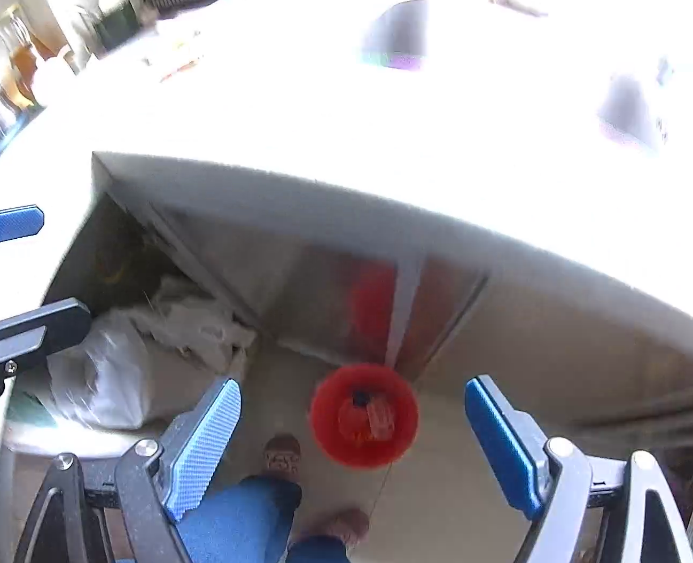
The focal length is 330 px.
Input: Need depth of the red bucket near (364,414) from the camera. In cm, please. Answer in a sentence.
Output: The red bucket near (364,414) lies at roughly 65.9 centimeters from the camera.
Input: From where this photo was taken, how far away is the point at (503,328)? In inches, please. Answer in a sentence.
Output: The depth of the point at (503,328) is 10.8 inches.
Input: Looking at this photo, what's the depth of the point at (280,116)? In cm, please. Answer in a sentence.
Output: Looking through the camera, the point at (280,116) is about 17.0 centimeters away.
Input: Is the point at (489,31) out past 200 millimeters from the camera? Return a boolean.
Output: True
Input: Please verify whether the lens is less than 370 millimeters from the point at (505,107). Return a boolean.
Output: True
